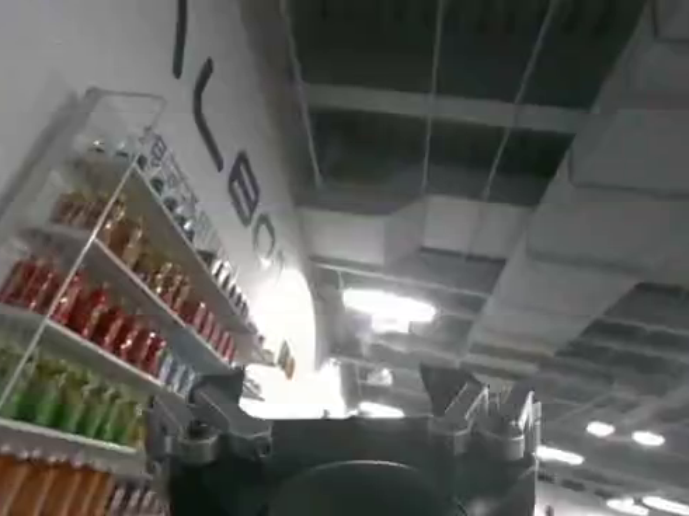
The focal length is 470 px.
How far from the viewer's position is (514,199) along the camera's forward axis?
4.884 m

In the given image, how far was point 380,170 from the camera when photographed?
534.5 centimetres

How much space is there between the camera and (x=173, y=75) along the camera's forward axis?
8.152 feet

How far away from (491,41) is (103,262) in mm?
3538

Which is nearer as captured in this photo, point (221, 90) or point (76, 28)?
point (76, 28)

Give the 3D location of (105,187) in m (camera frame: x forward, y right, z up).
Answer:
(1.788, -0.948, 0.281)

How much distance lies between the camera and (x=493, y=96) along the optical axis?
3.692 m

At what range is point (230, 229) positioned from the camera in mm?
3667

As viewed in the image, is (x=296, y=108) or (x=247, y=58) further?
(x=296, y=108)

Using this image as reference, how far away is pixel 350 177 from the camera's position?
17.479 feet

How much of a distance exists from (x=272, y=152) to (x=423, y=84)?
139.5 centimetres

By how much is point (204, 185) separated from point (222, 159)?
0.928 feet

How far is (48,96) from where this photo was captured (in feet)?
5.686

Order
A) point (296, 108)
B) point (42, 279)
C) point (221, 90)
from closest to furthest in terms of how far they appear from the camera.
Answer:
point (42, 279) → point (221, 90) → point (296, 108)

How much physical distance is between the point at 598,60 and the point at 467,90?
96.7cm

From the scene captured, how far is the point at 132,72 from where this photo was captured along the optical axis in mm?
2167

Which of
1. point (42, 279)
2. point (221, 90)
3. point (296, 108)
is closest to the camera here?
point (42, 279)

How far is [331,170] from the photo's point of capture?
5408 millimetres

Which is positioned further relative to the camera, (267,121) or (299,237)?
(299,237)

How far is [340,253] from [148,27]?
394.6 cm

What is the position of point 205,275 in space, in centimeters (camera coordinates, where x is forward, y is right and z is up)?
(264.5, -80.7, -10.2)

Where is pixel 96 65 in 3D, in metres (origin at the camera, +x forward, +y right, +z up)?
(1.933, -1.067, 0.827)

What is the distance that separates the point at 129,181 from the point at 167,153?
0.847m
